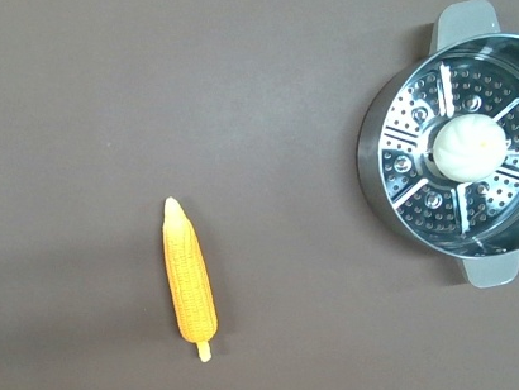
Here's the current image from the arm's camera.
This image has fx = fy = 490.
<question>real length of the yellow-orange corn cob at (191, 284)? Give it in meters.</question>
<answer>Looks like 0.208 meters.</answer>
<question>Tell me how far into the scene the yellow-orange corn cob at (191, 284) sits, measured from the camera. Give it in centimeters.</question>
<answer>About 57.5 centimeters.</answer>
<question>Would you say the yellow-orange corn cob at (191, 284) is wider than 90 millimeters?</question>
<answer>No</answer>
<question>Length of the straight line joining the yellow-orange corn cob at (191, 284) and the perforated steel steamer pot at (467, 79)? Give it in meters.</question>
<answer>Looks like 0.407 meters.</answer>
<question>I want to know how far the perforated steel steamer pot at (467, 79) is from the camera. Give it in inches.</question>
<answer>The perforated steel steamer pot at (467, 79) sits about 22.6 inches away.</answer>
